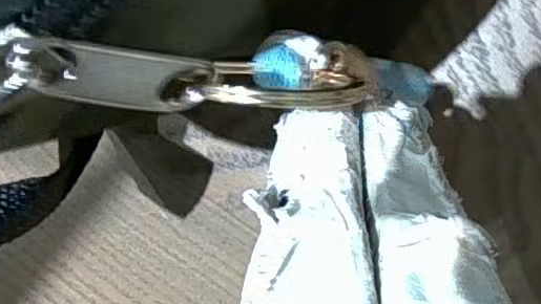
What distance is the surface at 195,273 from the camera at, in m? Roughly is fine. 0.28
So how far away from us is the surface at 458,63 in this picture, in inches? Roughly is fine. 10
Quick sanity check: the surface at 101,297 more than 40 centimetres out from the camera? no
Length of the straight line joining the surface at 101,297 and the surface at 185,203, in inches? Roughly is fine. 2
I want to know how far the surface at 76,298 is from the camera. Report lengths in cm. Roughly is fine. 30
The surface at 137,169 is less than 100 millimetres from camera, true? no
